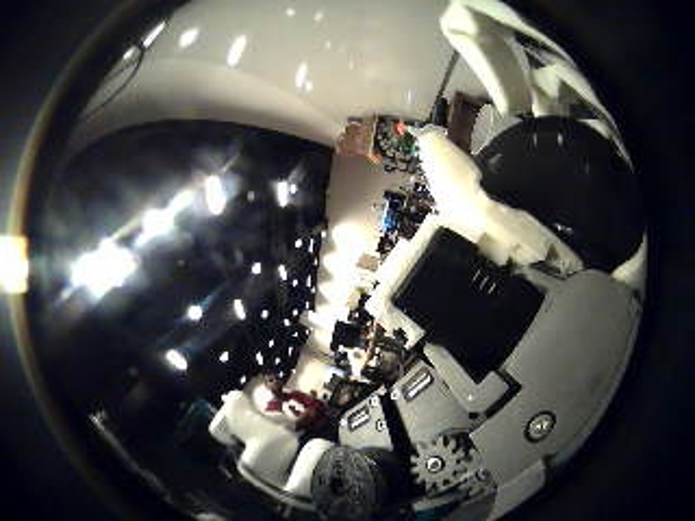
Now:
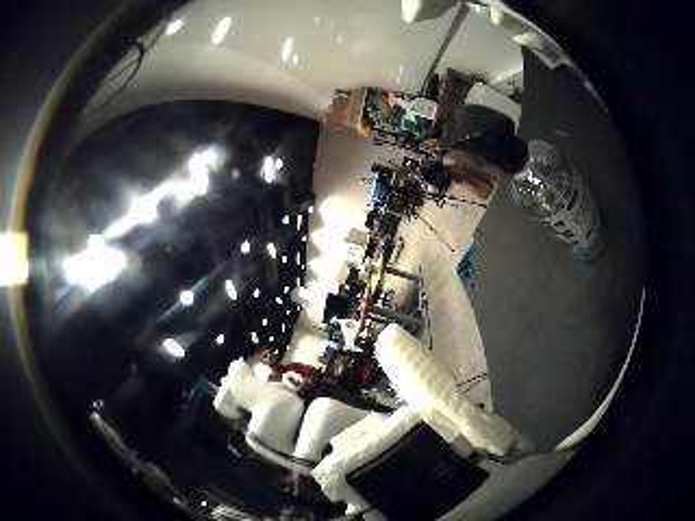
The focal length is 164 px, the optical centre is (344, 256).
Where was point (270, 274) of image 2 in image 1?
[279, 296]
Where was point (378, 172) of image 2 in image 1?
[390, 198]
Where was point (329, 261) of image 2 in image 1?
[339, 286]
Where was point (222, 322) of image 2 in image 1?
[228, 339]
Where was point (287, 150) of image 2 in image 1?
[301, 175]
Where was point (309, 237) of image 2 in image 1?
[320, 261]
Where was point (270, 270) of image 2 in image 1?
[279, 291]
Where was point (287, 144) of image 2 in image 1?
[302, 169]
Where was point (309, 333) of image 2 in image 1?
[316, 358]
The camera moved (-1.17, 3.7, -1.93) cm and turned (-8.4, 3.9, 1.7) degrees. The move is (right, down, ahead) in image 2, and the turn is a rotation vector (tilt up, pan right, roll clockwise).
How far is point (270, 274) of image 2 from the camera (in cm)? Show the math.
Match in image 1: (279, 296)
Lens distortion: small
Corrected for the turn = (279, 296) rotated by (8.4, -3.9, -1.7) degrees = (268, 274)
Parallax in x = 268 − 270 = -2 px, too small to triangulate
Depth by eye ≈ 546.5 cm
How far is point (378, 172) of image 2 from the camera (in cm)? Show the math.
Match in image 1: (390, 198)
Lens distortion: too large to triangulate
Depth by eye ≈ 456.2 cm
